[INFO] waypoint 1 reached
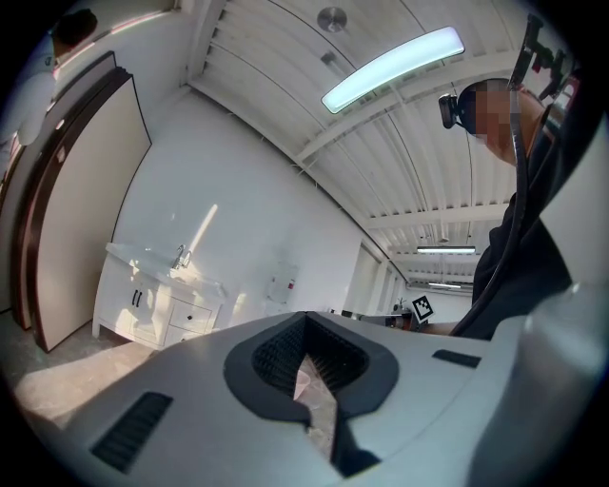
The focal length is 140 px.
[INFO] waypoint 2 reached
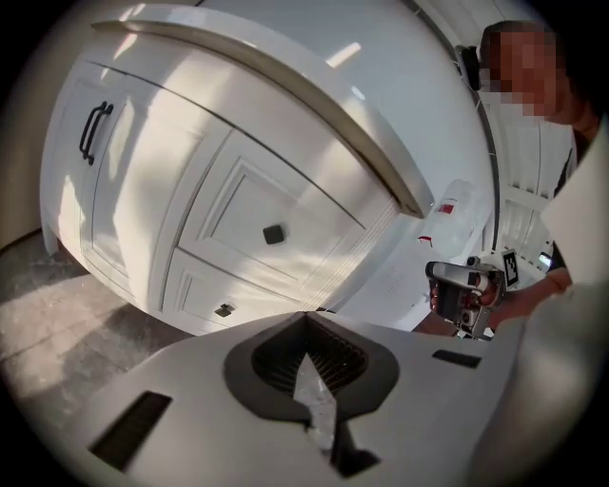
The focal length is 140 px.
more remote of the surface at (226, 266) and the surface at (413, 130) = surface at (413, 130)
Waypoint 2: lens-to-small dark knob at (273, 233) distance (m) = 0.24
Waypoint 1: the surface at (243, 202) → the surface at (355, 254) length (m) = 2.41
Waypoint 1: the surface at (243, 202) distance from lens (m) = 1.63
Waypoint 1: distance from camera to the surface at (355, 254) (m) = 3.00
